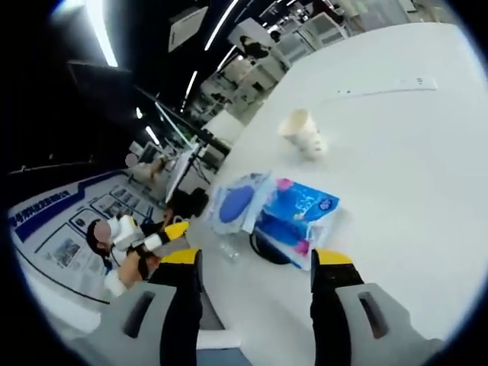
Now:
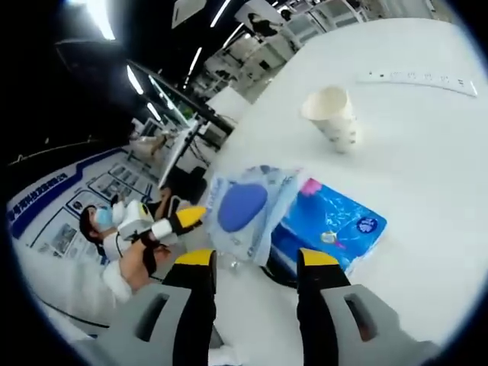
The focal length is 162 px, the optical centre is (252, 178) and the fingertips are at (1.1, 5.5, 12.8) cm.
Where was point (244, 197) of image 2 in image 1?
[237, 197]
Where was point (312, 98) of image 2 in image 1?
[286, 119]
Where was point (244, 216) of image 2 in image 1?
[237, 209]
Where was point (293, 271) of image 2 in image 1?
[279, 250]
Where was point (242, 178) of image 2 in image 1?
[237, 184]
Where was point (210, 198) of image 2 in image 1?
[212, 204]
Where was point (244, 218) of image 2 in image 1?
[237, 211]
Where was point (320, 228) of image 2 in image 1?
[293, 211]
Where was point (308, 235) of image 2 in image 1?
[283, 216]
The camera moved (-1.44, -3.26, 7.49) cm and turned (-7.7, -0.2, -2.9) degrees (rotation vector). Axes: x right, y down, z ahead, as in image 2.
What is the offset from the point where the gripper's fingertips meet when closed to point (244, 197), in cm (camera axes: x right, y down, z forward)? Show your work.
Match in image 1: (237, 197)
Lens distortion: small
Without the rotation = (237, 197) rotated by (7.7, 0.2, 2.9) degrees = (237, 174)
Shift in y = 174 - 197 = -23 px
Pixels from centre = 174 - 178 = -4 px
Depth = (focal length × move down - pixels from centre × move ahead) / shift = (162 × (-3.26) - (-4) × 7.49) / (-23) = (-528.12 - (-29.96)) / (-23) = -498.16 / (-23) = 21.7 cm
Right of the camera = (x - centre x) × depth / focal length = (244 - 252) × 21.7 / 162 = -1.1 cm
Down from the camera = (y - centre y) × depth / focal length = (197 - 178) × 21.7 / 162 = 2.5 cm
From the fingertips = (right, down, depth) - fingertips = (-1.1, 2.5, 21.7) - (1.1, 5.5, 12.8) = (-2.2, -3.0, 8.9) cm
Between the fingers? no
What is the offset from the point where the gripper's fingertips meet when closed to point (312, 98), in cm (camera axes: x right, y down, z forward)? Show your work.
Match in image 1: (286, 119)
Lens distortion: too large to triangulate
Depth ≈ 20.2 cm
Right of the camera ≈ 8.6 cm
Down from the camera ≈ -11.6 cm
From the fingertips = (right, down, depth) - fingertips = (8.6, -11.6, 20.2) - (1.1, 5.5, 12.8) = (7.5, -17.1, 7.4) cm
Between the fingers? no
